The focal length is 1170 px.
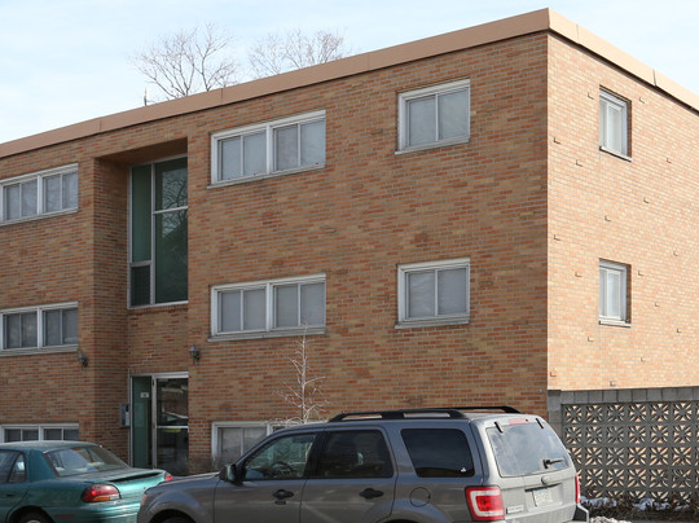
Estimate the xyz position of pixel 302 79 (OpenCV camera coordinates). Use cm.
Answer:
(-78, -300, 1934)

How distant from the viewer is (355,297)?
18.5 meters

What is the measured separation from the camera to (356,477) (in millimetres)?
9958

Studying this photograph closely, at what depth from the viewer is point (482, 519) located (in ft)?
30.2

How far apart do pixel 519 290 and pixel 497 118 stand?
252 cm

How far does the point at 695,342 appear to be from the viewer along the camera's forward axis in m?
21.4

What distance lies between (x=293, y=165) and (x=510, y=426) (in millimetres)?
10486

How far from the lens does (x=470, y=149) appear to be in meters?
17.4

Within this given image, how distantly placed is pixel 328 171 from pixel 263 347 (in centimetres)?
320

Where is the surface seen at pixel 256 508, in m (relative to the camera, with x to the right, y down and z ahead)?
(-0.82, 2.19, 10.43)

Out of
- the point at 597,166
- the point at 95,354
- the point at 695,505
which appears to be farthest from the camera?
the point at 95,354

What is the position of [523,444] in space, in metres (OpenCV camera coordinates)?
(1.45, 1.53, 9.90)

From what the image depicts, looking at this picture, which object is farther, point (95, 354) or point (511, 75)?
point (95, 354)

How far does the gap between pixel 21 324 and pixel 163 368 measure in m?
3.83

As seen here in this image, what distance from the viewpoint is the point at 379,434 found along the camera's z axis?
1001 cm

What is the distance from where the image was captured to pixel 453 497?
368 inches

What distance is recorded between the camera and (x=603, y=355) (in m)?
18.1

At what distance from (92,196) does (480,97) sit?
28.5 ft

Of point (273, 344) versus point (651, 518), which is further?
point (273, 344)

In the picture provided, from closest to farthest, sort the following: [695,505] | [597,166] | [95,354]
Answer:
[695,505] → [597,166] → [95,354]

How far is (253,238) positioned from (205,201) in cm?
136

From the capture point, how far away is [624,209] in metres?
18.9
